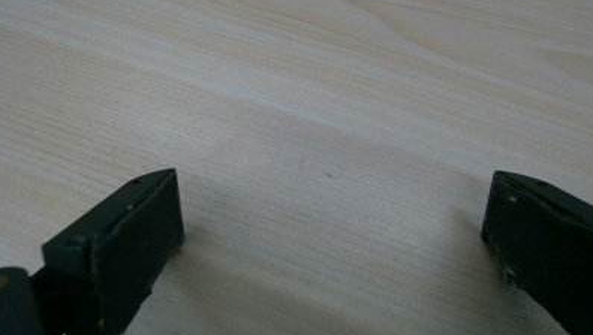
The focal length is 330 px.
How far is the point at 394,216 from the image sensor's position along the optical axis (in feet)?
0.337

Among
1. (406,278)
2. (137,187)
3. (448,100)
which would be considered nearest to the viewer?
(137,187)

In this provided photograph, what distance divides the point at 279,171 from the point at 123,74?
0.076 m

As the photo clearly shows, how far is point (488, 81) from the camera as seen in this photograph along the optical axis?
0.126m

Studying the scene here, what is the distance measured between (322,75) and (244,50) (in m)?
0.035

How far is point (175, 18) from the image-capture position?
0.144 meters

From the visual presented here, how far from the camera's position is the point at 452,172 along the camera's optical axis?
10.9 centimetres

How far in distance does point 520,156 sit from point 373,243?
0.204ft

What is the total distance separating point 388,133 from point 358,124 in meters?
0.011

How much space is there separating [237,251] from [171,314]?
0.079 feet

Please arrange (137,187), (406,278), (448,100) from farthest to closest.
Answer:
(448,100) → (406,278) → (137,187)

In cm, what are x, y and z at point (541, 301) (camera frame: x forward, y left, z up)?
(6.9, -5.3, -2.9)

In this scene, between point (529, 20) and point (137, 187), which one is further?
point (529, 20)

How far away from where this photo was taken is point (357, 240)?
9.9 cm

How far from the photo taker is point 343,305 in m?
0.092

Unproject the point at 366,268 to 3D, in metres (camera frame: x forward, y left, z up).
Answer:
(0.096, -0.021, -0.030)

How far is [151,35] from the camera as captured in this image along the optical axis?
13.9 centimetres

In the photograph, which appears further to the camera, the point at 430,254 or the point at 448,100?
the point at 448,100

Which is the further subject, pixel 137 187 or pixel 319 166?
pixel 319 166

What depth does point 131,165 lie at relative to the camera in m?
0.112

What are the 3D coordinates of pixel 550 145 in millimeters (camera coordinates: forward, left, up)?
(113, -90, 8)

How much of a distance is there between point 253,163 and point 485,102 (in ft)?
0.296

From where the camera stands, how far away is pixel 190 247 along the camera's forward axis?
0.099 metres
